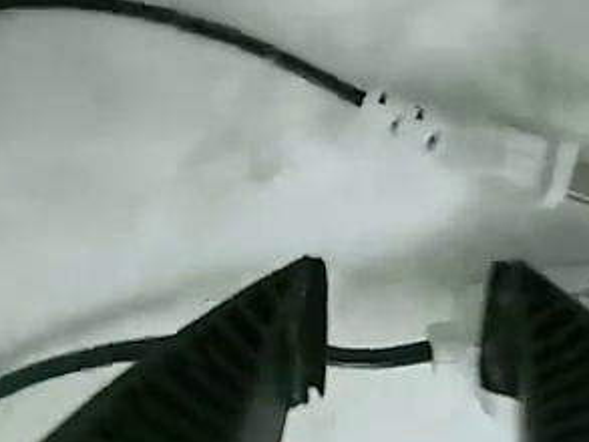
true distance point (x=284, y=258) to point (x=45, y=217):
46 mm
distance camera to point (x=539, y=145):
175 mm
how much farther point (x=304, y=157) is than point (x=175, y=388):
68 mm
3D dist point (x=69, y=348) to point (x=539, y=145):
100 mm
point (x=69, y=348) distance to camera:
184 mm
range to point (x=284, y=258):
181 mm
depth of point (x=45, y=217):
175 mm
